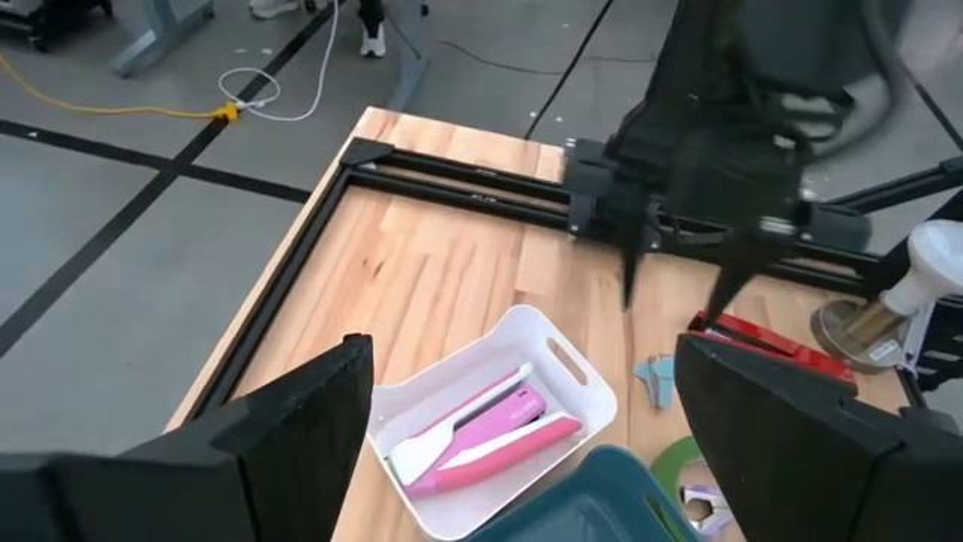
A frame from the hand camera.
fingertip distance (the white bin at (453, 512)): 35.4 cm.
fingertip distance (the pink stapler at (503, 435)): 35.4 cm.
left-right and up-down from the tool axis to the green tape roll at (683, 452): 18.0 cm right, 26.4 cm down.
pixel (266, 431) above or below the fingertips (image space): Below.
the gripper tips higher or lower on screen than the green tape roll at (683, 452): Higher.
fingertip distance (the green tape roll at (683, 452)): 42.8 cm.
